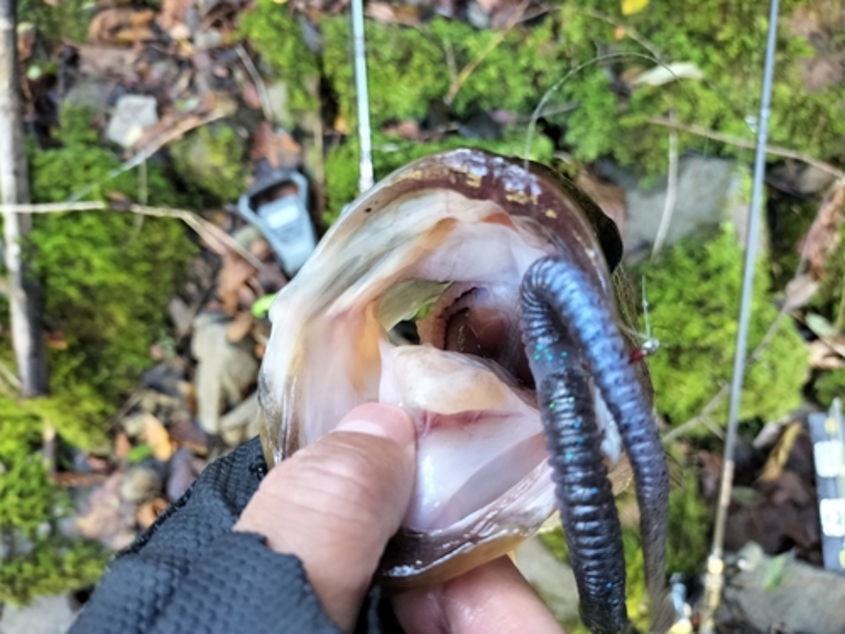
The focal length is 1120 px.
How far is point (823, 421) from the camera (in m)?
0.889
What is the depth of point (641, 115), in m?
0.884
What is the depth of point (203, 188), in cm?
95.0
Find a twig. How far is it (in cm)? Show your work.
Pixel: (149, 151)
Endpoints: (68, 200), (222, 112)
Span in pixels = sqrt((222 - 68)**2 + (200 - 112)**2) = 177 px
Actual span ~ 15.0 cm
Depth = focal length * actual span / span in pixels = 1120 * 15.0 / 177 = 94.9 cm
